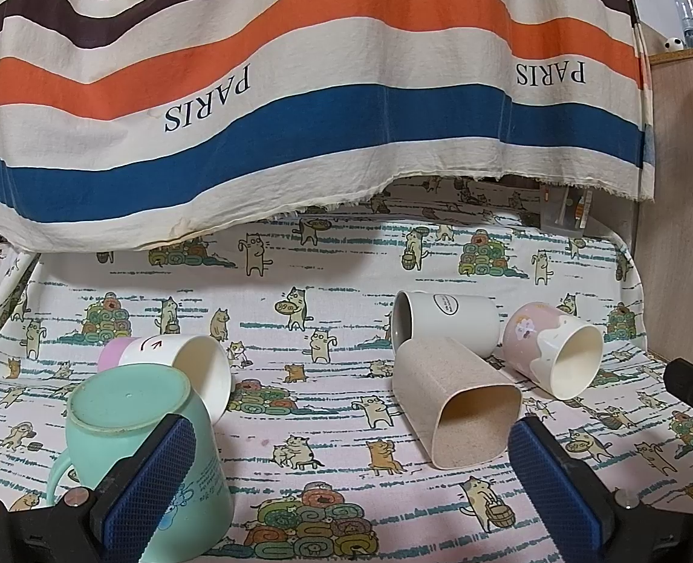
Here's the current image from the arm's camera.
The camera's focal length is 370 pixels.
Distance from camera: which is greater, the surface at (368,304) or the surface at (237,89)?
the surface at (368,304)

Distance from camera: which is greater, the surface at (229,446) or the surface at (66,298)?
the surface at (66,298)

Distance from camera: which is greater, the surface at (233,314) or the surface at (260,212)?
the surface at (233,314)

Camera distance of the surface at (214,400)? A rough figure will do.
297 mm

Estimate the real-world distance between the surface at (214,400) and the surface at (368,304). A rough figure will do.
230 mm

